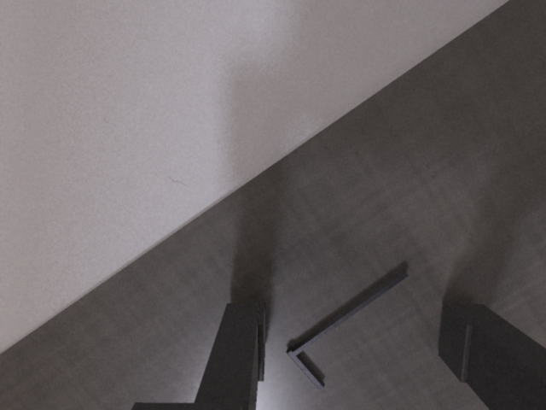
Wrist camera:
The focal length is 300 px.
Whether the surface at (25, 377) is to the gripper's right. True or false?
false
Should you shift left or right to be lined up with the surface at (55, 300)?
For the surface at (55, 300), it's left.
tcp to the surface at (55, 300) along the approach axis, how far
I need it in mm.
Approx. 5mm.
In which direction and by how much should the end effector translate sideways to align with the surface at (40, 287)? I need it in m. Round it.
0.13m to the left, roughly.
